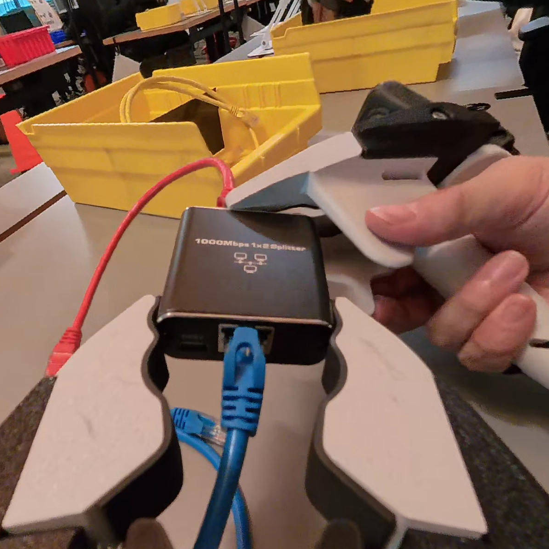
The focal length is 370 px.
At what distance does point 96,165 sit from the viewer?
0.425 meters

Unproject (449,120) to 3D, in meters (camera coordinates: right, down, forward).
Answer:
(0.068, -0.057, 0.165)

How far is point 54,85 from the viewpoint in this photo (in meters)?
1.976

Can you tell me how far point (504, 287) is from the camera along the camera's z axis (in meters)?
0.153

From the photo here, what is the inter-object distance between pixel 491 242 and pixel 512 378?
0.090 meters

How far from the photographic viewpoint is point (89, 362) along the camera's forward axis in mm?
88

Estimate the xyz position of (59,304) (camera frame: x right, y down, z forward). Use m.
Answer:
(-0.197, 0.030, 0.323)

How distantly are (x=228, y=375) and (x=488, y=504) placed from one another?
0.063 meters

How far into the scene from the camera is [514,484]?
0.210 ft

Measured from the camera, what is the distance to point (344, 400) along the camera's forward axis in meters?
0.081

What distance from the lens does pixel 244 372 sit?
10.0 centimetres

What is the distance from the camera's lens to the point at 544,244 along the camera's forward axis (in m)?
0.157

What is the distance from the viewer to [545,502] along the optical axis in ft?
0.202

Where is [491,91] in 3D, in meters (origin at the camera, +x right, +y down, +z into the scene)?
(0.294, -0.240, 0.586)
